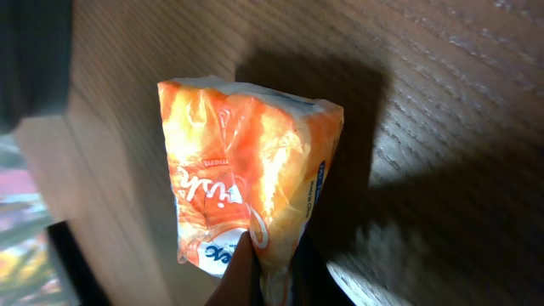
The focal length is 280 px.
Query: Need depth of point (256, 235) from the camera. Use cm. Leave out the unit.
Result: 7.3
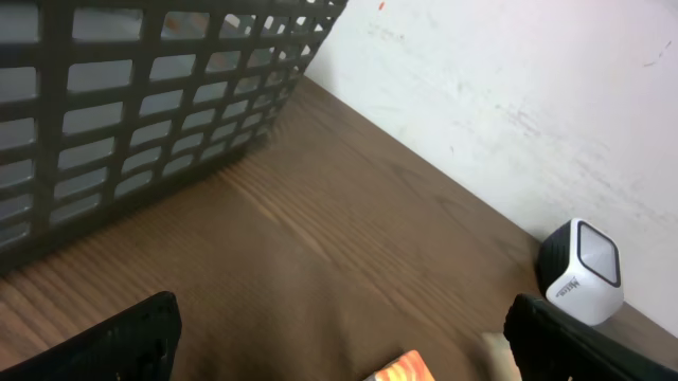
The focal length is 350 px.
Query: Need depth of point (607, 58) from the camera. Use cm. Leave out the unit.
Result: 46.5
